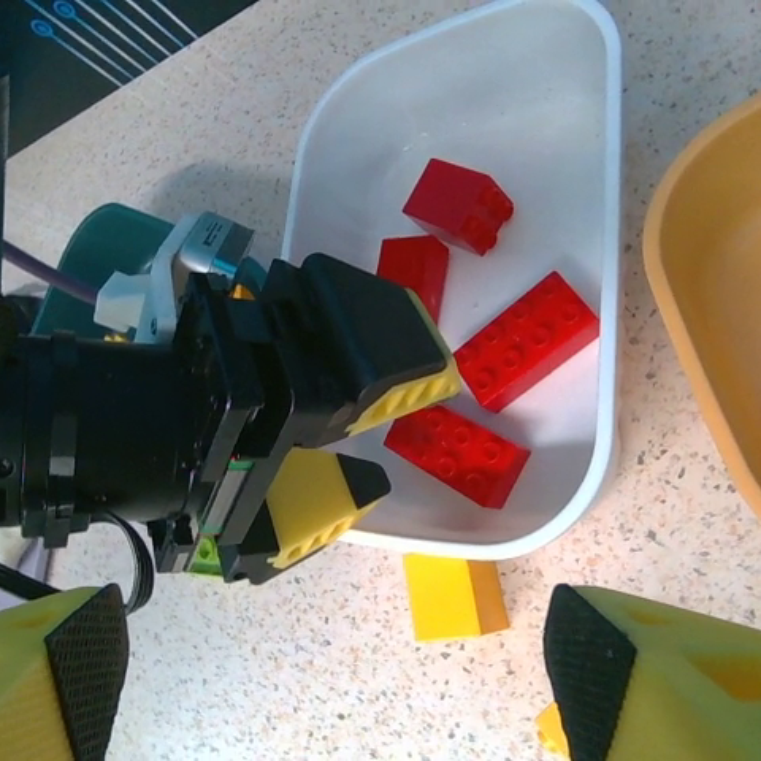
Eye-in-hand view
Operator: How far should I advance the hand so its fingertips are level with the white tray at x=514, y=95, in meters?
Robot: In the gripper's forward direction, the gap from the tips to the white tray at x=514, y=95 measures 0.290 meters.
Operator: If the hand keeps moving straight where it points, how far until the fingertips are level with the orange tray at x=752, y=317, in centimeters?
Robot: The approach depth from the fingertips to the orange tray at x=752, y=317 is about 16.5 centimeters.
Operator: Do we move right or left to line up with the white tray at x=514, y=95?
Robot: Relative to the end effector, the white tray at x=514, y=95 falls on the right.
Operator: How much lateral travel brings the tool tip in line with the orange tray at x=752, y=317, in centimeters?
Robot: Relative to the jaws, the side-to-side position of the orange tray at x=752, y=317 is 16.8 centimeters to the right.
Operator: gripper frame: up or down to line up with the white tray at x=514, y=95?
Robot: In the gripper's own frame, pointing straight at the white tray at x=514, y=95 requires the gripper to move up.
